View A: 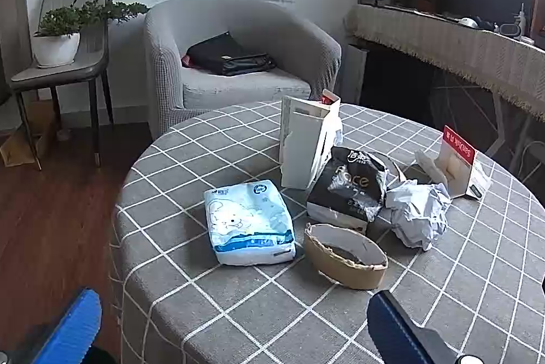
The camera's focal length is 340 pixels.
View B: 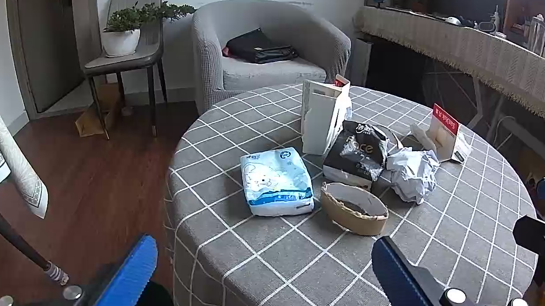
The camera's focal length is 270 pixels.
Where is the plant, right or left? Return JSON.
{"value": "left"}

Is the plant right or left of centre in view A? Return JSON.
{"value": "left"}

